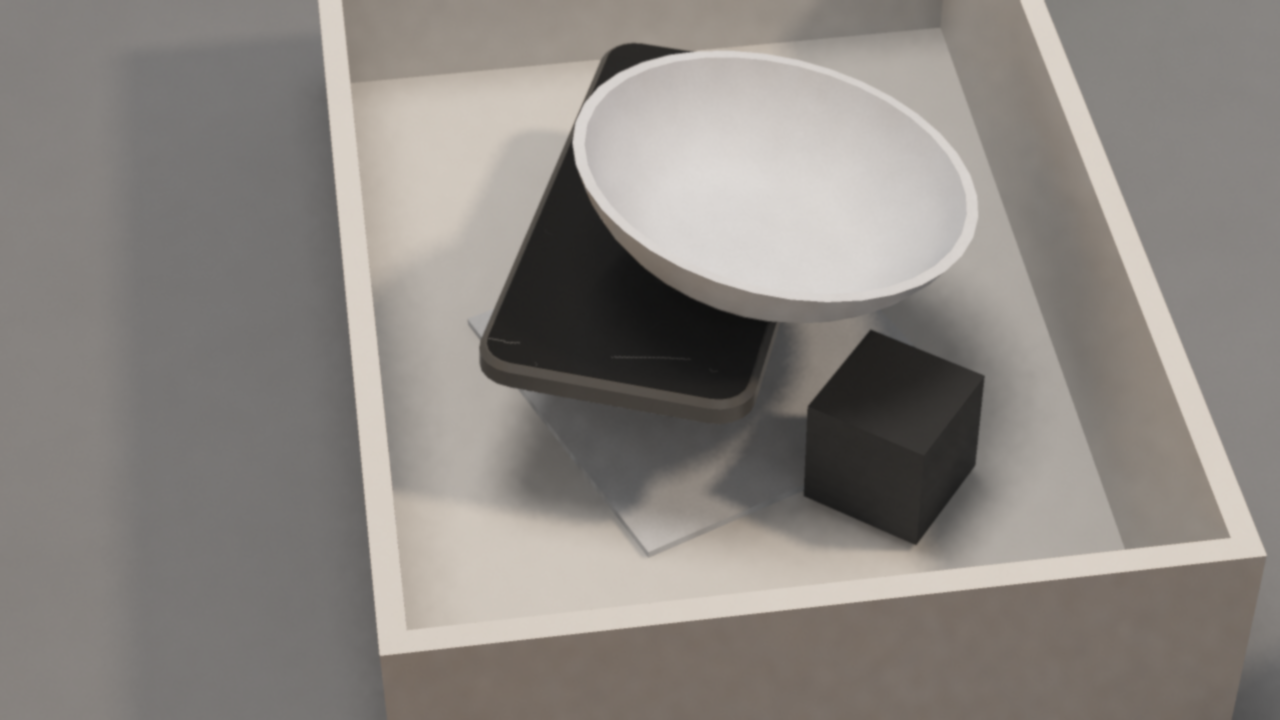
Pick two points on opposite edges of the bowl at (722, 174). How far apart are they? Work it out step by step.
Actual span ~ 10.6 cm
Opposite edges: (574, 132), (968, 244)
Span in the image = sqrt((968 - 574)**2 + (244 - 132)**2) = 410 px
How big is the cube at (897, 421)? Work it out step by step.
Actual span ~ 4.7 cm
Opposite edges: (855, 518), (927, 353)
Span in the image = sqrt((927 - 855)**2 + (518 - 353)**2) = 180 px
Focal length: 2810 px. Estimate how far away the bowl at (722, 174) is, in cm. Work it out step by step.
Depth = focal length * actual span / span in the image = 2810 * 10.6 / 410 = 72.6 cm
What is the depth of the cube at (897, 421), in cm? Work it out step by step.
Depth = focal length * actual span / span in the image = 2810 * 4.7 / 180 = 73.4 cm
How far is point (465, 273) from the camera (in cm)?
81.1
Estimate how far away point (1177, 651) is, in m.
0.65
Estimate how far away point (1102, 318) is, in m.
0.73
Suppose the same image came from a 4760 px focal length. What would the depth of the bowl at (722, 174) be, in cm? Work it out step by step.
Depth = focal length * actual span / span in the image = 4760 * 10.6 / 410 = 123.1 cm
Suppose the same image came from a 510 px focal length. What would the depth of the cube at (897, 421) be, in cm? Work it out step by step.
Depth = focal length * actual span / span in the image = 510 * 4.7 / 180 = 13.3 cm
